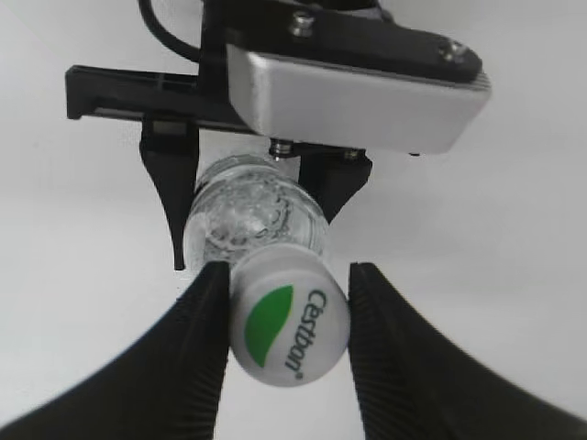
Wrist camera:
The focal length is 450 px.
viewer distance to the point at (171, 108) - 176 mm
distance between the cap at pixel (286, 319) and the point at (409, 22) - 222 mm
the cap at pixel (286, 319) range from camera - 104 mm
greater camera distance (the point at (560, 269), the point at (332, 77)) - the point at (560, 269)
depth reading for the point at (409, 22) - 267 mm
